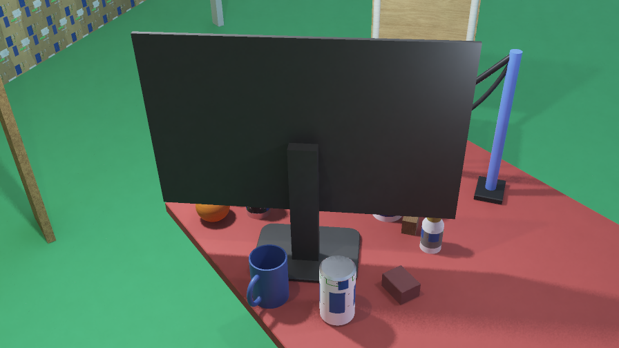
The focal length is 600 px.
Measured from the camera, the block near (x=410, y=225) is 1.307 m away.
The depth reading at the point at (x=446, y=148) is 1.085 m.
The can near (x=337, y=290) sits 1.056 m from the camera.
